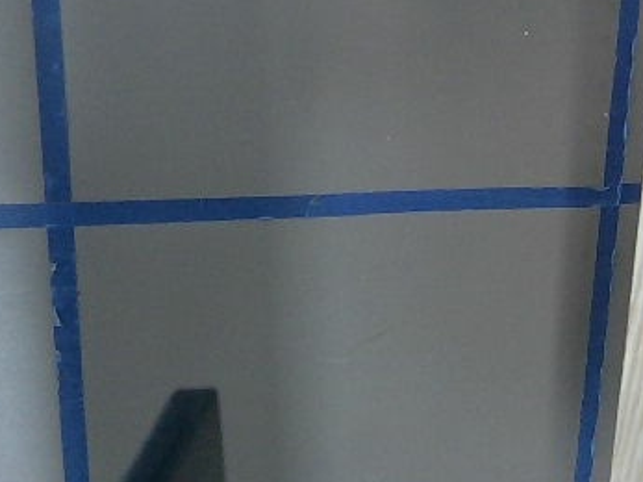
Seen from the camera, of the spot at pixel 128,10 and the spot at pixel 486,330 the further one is the spot at pixel 486,330.
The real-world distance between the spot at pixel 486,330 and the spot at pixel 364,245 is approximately 7.4 cm.
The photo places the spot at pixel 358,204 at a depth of 37.2 cm.
